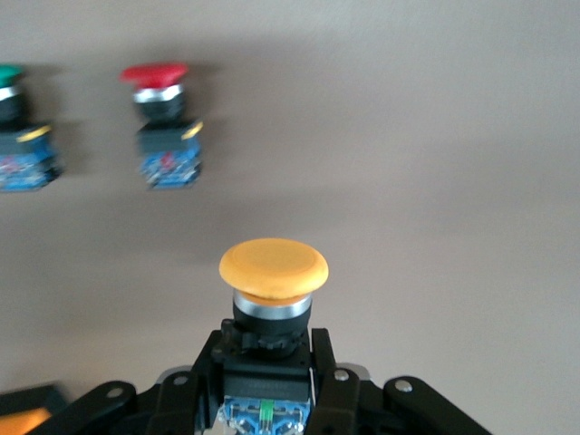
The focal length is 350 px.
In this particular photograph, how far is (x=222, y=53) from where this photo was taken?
0.236 m

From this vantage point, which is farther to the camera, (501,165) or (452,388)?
(452,388)

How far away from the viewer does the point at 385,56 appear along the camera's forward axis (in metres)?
0.241

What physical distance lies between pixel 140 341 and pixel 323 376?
0.290 meters

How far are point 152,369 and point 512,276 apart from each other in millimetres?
377

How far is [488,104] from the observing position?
0.853ft

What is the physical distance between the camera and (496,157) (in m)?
0.280

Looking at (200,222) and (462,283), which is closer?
(200,222)

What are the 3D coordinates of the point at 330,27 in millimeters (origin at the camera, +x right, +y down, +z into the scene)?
(25, -127, 231)

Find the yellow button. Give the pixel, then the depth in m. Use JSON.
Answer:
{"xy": [273, 268], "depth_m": 0.123}

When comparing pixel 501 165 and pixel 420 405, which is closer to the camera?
pixel 420 405

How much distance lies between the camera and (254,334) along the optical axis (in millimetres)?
127

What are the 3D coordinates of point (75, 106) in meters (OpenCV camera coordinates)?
(-0.153, -0.080, 0.246)

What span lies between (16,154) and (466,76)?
316 millimetres

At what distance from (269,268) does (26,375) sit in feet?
1.274

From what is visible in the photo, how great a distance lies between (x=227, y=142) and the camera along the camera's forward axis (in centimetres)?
26.4

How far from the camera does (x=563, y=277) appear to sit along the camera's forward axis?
0.341 metres

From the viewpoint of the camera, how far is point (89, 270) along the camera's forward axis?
30.8 centimetres
